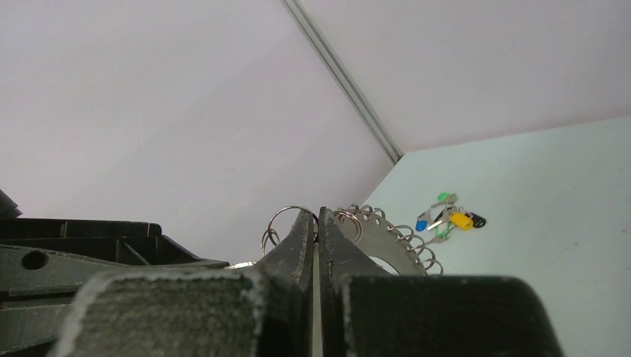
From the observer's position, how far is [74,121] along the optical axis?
59.6cm

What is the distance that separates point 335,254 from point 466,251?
0.463m

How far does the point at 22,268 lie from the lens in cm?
13.2

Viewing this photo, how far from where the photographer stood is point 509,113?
2.091 feet

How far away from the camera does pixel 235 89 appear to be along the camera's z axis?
748 millimetres

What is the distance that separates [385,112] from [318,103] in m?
0.187

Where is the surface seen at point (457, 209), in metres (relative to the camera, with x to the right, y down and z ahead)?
(0.254, 0.054, 0.578)

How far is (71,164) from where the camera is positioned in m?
0.590

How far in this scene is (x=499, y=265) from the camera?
1.419 feet

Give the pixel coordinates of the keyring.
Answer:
[379,245]

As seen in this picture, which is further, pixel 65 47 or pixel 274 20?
pixel 274 20

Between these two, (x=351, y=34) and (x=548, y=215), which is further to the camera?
(x=351, y=34)

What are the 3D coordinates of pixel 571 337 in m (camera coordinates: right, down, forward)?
(0.253, 0.157, 0.316)

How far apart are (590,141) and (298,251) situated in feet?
2.005

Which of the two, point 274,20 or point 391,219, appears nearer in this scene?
point 391,219

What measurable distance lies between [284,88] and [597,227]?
66.6 cm

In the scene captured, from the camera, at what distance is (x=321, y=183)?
33.54 inches

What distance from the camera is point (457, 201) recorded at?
599 millimetres
